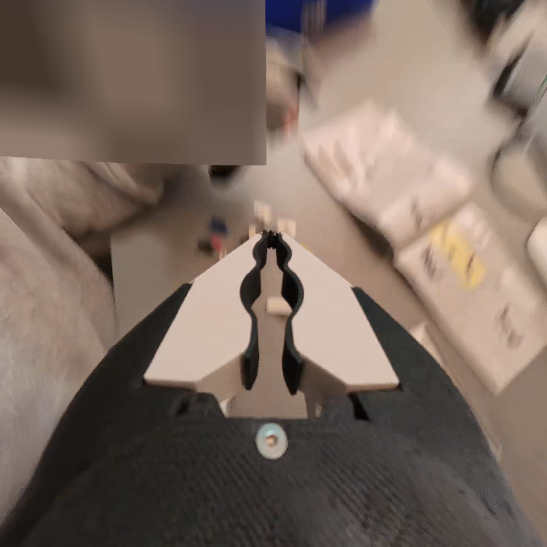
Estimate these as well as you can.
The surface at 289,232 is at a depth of 318 millimetres.
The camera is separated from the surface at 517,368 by 307 millimetres.
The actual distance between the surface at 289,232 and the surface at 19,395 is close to 269 millimetres.
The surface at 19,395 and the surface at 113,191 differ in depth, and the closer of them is the surface at 19,395.
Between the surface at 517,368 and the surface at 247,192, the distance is 373 millimetres.
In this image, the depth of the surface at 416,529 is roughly 43 millimetres.
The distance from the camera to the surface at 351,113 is 359 millimetres.
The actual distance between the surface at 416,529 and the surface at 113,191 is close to 325 millimetres.
